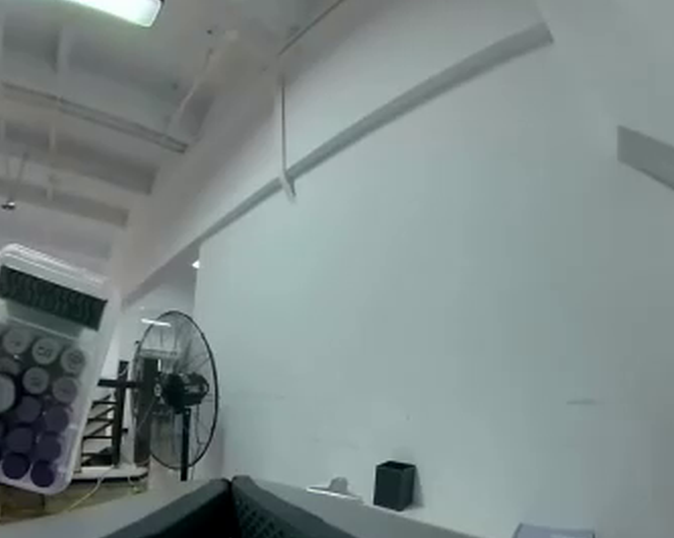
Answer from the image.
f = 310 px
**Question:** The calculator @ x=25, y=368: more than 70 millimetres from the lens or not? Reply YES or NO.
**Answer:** YES.

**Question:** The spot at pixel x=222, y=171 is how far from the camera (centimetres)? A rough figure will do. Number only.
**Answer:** 216

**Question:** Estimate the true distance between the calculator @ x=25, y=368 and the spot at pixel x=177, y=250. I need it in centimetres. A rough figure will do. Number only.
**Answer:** 261

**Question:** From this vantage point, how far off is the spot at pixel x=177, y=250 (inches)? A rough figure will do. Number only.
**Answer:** 96

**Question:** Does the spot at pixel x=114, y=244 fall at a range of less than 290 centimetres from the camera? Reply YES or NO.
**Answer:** NO.

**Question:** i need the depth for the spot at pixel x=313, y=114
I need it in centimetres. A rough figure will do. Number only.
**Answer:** 158

